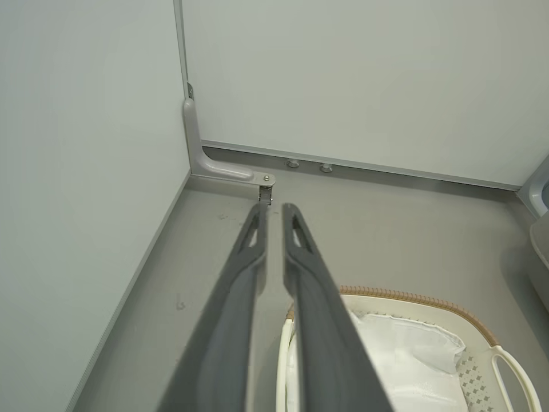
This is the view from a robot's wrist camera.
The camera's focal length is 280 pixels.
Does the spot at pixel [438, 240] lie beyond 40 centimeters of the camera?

Yes.

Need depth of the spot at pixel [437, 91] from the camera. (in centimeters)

It's 62.1 centimeters away.

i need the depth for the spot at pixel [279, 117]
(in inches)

Estimated at 27.4 inches.

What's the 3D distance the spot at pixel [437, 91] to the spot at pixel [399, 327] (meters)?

Straight line: 0.511 meters.

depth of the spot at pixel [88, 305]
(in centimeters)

Estimated at 34.6 centimeters.

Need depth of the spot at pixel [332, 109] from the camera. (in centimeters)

67.0 centimeters, roughly.

